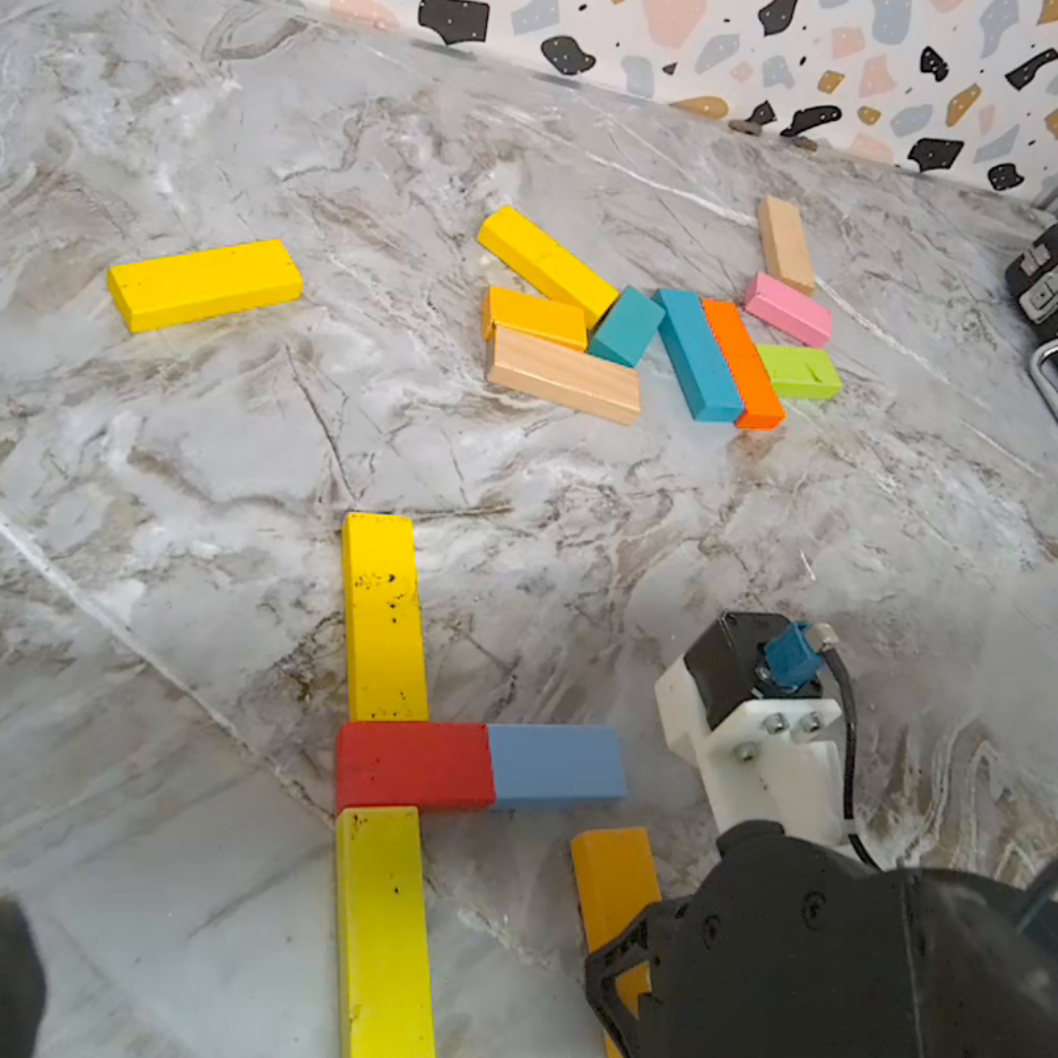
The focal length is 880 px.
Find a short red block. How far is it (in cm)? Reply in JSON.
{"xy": [398, 761], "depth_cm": 34.0}
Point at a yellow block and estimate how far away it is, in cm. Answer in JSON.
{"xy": [388, 1019], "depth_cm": 29.3}
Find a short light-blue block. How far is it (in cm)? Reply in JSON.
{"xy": [554, 766], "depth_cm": 36.1}
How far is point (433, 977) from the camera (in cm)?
31.8
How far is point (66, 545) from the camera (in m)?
0.356
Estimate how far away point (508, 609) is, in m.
0.411
